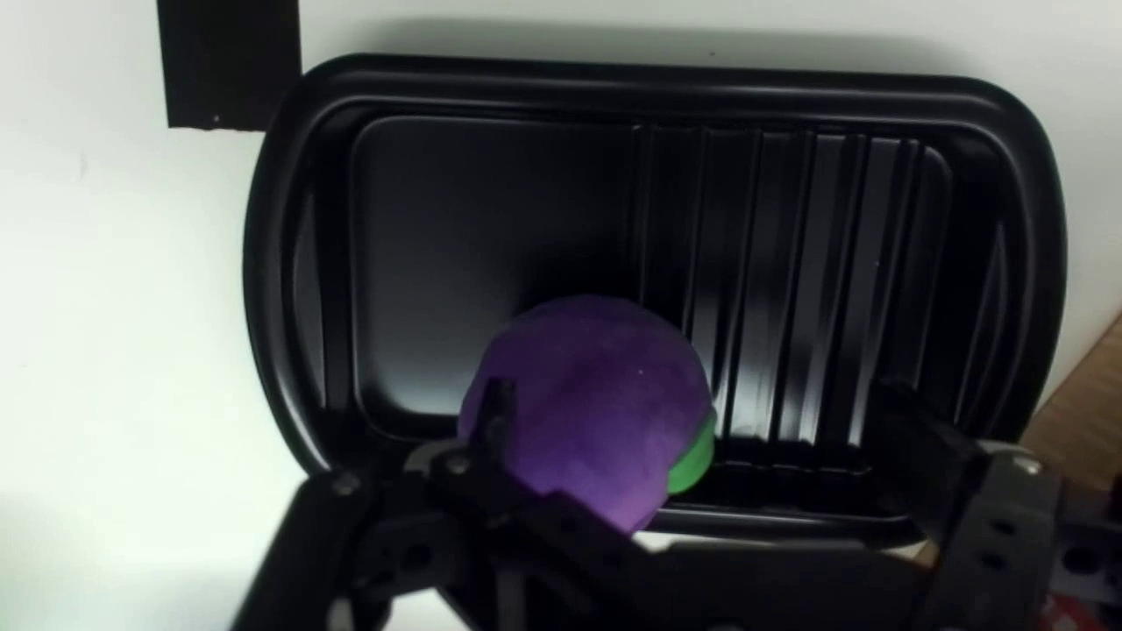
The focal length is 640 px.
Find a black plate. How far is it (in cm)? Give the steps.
Position in the image: (816, 211)
Edge pixels: (245, 284), (1058, 316)
Size in pixels = sqrt((1058 - 245)^2 + (316 - 284)^2) = 814 px
Actual size: about 25.6 cm
Depth = focal length * actual size / size in pixels = 640 * 25.6 / 814 = 20.1 cm
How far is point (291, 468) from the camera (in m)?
0.260
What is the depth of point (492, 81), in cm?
19.3
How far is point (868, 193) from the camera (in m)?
0.218
